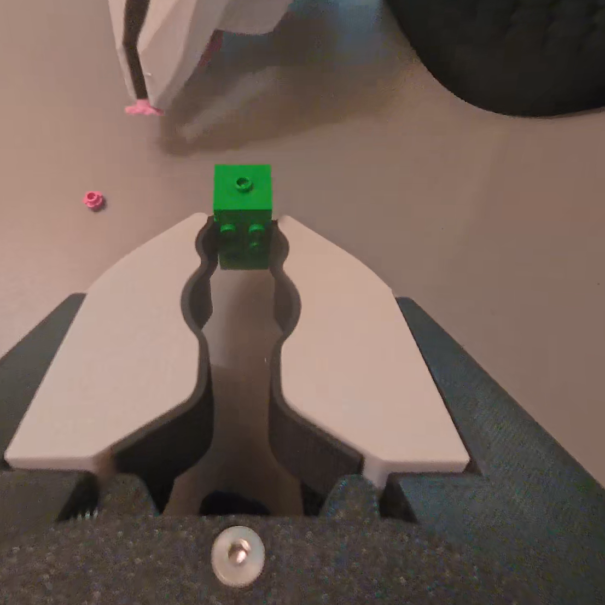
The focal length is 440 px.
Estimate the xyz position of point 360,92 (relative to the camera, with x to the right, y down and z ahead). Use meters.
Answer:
(0.025, -0.098, 0.197)

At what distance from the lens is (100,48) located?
0.19 metres

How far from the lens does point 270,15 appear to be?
162mm

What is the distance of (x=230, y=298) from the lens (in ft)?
0.53

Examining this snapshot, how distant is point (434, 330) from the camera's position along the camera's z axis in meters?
0.09

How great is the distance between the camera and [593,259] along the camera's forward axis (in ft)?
0.60

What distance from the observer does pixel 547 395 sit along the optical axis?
16.6 centimetres

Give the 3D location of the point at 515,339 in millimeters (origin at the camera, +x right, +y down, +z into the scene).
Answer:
(73, 11, 171)

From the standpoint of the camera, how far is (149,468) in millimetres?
69

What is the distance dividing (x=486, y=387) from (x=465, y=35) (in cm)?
17.5

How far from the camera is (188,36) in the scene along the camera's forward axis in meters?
0.14

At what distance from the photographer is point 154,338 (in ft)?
0.27

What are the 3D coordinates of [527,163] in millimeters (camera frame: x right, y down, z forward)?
(93, -61, 195)
